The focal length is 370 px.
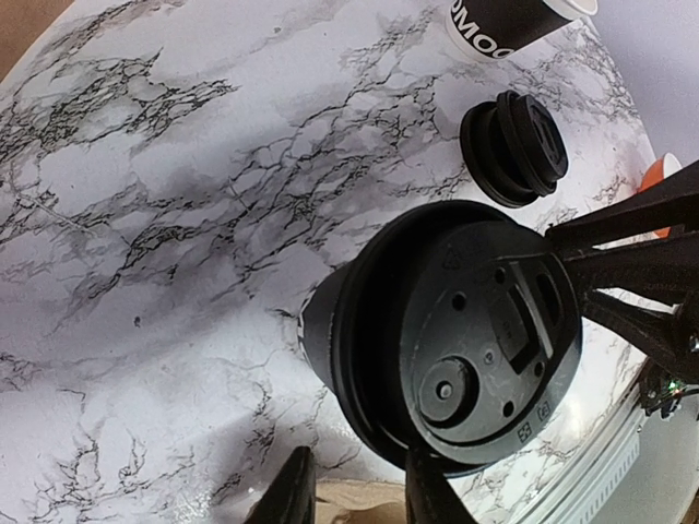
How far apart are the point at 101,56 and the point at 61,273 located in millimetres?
133

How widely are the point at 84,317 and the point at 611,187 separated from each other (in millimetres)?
481

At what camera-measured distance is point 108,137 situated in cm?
16.4

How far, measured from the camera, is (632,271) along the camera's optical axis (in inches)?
3.62

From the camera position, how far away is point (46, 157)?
14.9cm

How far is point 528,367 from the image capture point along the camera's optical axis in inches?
4.02

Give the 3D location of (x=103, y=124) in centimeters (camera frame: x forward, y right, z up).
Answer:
(16.3, -14.2, 8.1)

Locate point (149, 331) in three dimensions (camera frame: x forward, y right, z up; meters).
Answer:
(0.167, -0.106, -0.032)

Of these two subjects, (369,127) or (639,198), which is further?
(369,127)

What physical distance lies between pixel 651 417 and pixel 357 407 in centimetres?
50.9

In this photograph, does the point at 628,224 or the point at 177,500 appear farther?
the point at 177,500

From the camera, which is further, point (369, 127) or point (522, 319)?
point (369, 127)

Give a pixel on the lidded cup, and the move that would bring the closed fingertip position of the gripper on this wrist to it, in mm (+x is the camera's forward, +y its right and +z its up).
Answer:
(459, 338), offset (-1, 26, 35)

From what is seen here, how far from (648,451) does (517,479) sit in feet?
0.997

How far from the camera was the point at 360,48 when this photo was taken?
231 mm

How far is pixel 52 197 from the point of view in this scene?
0.493 feet

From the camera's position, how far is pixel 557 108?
1.032ft

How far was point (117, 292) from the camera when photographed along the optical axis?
0.162m
